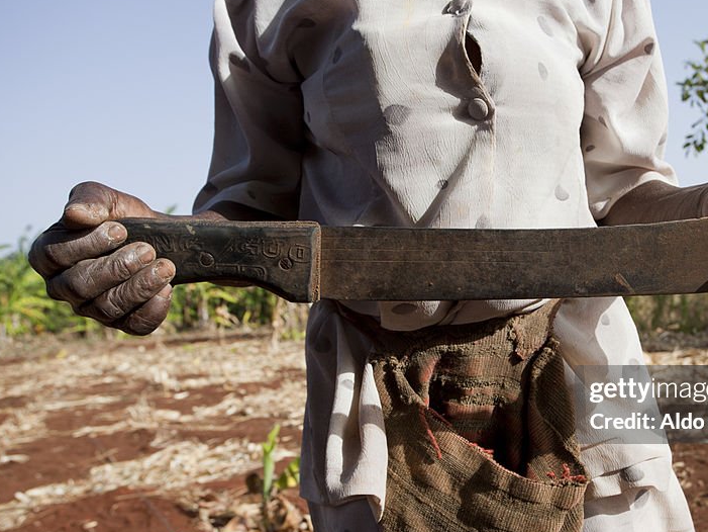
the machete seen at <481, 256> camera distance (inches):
24.4
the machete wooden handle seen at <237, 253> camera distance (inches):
24.1
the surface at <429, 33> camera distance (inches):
26.1
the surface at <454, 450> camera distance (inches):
26.5
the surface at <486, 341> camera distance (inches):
26.8
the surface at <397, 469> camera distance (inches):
26.5
